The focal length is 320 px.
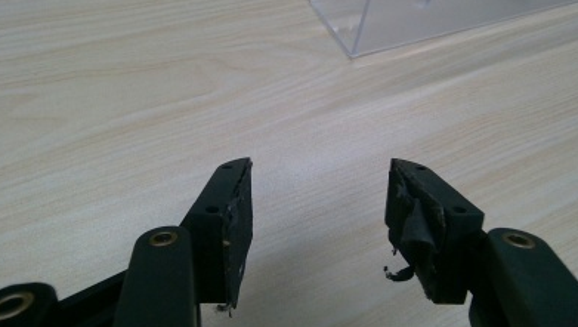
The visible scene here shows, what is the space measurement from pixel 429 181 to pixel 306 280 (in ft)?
0.22

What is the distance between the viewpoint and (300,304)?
0.405ft

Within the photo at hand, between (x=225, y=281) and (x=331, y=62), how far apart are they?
0.495 feet

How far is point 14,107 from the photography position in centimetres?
16.2

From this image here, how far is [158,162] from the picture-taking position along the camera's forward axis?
0.496 feet

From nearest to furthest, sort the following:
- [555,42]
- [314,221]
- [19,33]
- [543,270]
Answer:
[543,270], [314,221], [19,33], [555,42]

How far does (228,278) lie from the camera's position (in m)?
0.07

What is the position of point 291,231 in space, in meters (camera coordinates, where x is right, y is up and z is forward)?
(0.001, -0.029, 0.138)

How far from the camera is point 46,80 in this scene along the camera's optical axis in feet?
0.56

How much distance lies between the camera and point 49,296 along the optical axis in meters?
0.06

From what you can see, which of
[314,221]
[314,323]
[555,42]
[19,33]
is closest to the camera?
[314,323]

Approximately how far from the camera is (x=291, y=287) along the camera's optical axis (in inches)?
4.98

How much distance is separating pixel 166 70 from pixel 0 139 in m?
0.08

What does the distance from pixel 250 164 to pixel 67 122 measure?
0.379ft

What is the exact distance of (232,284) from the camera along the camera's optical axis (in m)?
0.08

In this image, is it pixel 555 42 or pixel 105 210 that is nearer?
pixel 105 210

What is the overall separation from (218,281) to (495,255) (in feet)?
0.20

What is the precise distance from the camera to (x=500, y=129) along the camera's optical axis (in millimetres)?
172

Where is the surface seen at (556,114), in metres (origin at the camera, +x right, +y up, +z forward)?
(0.152, 0.028, 0.179)

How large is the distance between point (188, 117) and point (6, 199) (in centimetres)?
8.4

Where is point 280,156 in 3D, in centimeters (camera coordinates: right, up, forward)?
(-0.4, 0.4, 15.7)

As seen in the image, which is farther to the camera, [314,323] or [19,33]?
[19,33]
